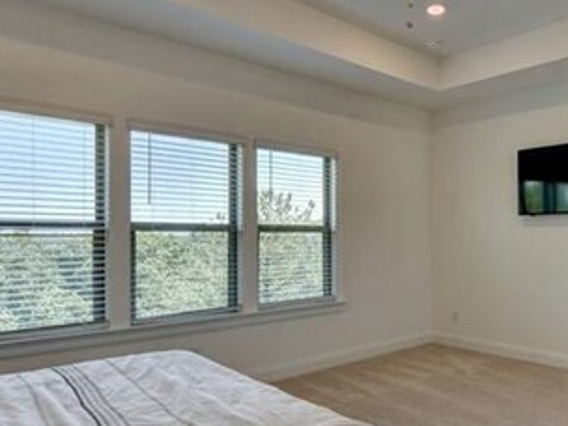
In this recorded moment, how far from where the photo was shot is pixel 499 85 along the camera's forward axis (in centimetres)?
455

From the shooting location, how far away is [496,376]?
4.09 metres

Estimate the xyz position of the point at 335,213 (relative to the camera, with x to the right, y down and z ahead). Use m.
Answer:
(0.54, 0.02, 4.87)

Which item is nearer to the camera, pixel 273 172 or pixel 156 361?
pixel 156 361

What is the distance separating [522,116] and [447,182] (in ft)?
3.65

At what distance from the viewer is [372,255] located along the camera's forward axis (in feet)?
16.9

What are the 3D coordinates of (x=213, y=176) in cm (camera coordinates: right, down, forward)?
(-51, -28, 428)

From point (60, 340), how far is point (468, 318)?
380cm

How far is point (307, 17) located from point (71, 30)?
158 cm

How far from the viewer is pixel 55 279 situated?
3603mm

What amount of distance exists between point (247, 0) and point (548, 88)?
2.87 metres

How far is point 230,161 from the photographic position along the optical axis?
14.3 feet

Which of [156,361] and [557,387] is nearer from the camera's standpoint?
[156,361]

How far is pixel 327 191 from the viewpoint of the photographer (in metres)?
4.88

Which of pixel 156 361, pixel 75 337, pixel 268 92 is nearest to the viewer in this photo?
pixel 156 361

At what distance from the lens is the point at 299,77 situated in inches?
184

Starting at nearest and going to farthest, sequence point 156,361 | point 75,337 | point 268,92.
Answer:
point 156,361 < point 75,337 < point 268,92

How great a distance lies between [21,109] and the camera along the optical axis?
350 centimetres

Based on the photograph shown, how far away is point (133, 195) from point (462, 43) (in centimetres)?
305

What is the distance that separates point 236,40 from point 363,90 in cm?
155

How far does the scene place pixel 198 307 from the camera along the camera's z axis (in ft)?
13.6

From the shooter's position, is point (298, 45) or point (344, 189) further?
point (344, 189)

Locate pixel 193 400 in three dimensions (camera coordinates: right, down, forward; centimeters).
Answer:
(-30, 67, 183)
